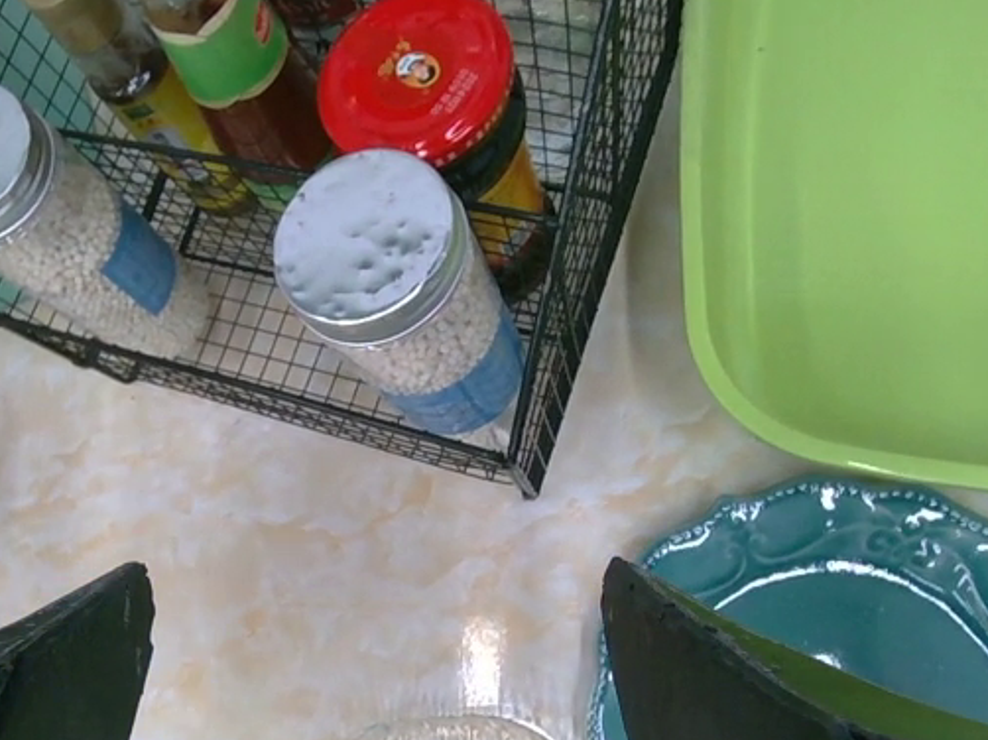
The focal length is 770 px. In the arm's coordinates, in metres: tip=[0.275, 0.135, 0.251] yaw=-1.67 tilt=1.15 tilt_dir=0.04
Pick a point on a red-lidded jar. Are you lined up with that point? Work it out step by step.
Red-lidded jar: pixel (420, 77)
Going straight down, the gripper lands at: (529, 634)
Error right in the image ≈ -0.006 m
Error up in the image ≈ 0.166 m
Image right, in the arm's axes = (cos(yaw), sin(yaw)) = (cos(-1.67), sin(-1.67)) = (-0.099, -0.995)
Image up, in the arm's axes = (-sin(yaw), cos(yaw)) = (0.995, -0.099)
Move = error right × image right + error up × image up = -0.006 × (-0.099, -0.995) + 0.166 × (0.995, -0.099) = (0.166, -0.010) m
Goal = tip + move = (0.275, 0.135) + (0.166, -0.010) = (0.441, 0.125) m
Distance to move = √(0.166² + (-0.010)²) = 0.166 m
Lined up (within 0.02 m)? 0.166 ≥ 0.02, so no
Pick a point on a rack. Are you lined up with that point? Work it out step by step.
Rack: pixel (593, 54)
Going straight down, the gripper lands at: (529, 634)
Error right in the image ≈ 0.047 m
Error up in the image ≈ 0.158 m
Image right, in the arm's axes = (cos(yaw), sin(yaw)) = (cos(-1.67), sin(-1.67)) = (-0.099, -0.995)
Image up, in the arm's axes = (-sin(yaw), cos(yaw)) = (0.995, -0.099)
Move = error right × image right + error up × image up = 0.047 × (-0.099, -0.995) + 0.158 × (0.995, -0.099) = (0.153, -0.062) m
Goal = tip + move = (0.275, 0.135) + (0.153, -0.062) = (0.428, 0.073) m
Distance to move = √(0.153² + (-0.062)²) = 0.165 m
Lined up (within 0.02 m)? 0.165 ≥ 0.02, so no
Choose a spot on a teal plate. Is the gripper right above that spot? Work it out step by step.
Teal plate: pixel (886, 583)
Going straight down, the gripper lands at: (529, 634)
Error right in the image ≈ 0.153 m
Error up in the image ≈ 0.018 m
Image right, in the arm's axes = (cos(yaw), sin(yaw)) = (cos(-1.67), sin(-1.67)) = (-0.099, -0.995)
Image up, in the arm's axes = (-sin(yaw), cos(yaw)) = (0.995, -0.099)
Move = error right × image right + error up × image up = 0.153 × (-0.099, -0.995) + 0.018 × (0.995, -0.099) = (0.003, -0.154) m
Goal = tip + move = (0.275, 0.135) + (0.003, -0.154) = (0.278, -0.019) m
Distance to move = √(0.003² + (-0.154)²) = 0.154 m
Lined up (within 0.02 m)? 0.154 ≥ 0.02, so no
